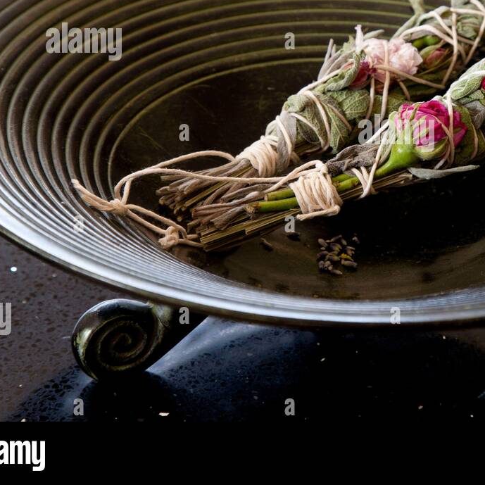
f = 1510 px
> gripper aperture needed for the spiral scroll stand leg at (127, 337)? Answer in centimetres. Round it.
3 centimetres
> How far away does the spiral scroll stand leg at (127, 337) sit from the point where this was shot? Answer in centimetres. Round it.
53 centimetres
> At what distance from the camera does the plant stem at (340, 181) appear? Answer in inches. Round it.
21 inches
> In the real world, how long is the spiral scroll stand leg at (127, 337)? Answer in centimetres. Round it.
5 centimetres
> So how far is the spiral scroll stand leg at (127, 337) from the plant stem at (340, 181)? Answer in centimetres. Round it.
9 centimetres
